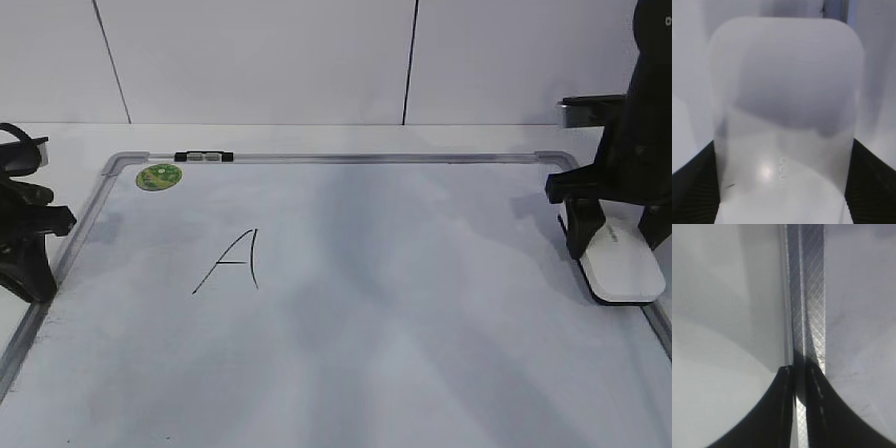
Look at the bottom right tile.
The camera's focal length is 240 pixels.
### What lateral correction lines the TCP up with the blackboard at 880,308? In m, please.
right: 0.038 m

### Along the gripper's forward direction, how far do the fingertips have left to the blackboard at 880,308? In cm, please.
1.0 cm

